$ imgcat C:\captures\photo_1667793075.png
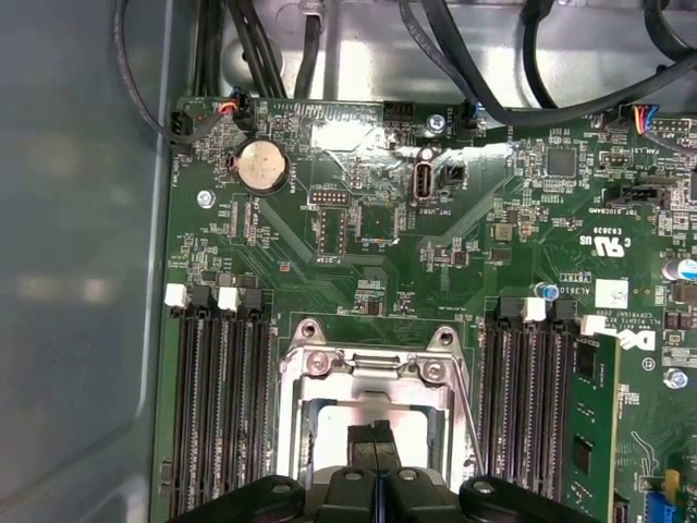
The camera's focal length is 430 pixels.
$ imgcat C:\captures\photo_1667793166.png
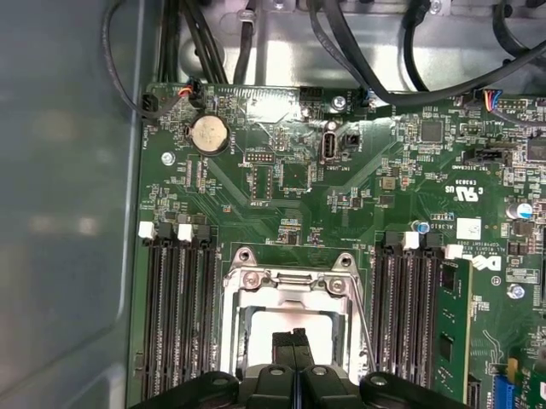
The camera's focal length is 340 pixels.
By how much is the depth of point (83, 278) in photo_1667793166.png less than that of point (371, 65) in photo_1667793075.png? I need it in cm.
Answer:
4.8 cm.
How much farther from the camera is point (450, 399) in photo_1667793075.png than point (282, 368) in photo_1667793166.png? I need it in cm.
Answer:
6.0 cm.
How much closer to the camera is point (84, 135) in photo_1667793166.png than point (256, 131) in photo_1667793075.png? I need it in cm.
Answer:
3.9 cm.
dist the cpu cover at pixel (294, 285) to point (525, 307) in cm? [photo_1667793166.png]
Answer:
About 12.6 cm.
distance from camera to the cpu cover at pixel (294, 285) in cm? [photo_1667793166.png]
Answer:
About 18.1 cm.
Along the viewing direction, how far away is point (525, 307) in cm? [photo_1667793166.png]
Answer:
About 18.2 cm.
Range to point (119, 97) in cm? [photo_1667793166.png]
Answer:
About 17.0 cm.
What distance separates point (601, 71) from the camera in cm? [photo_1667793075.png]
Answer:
About 19.0 cm.
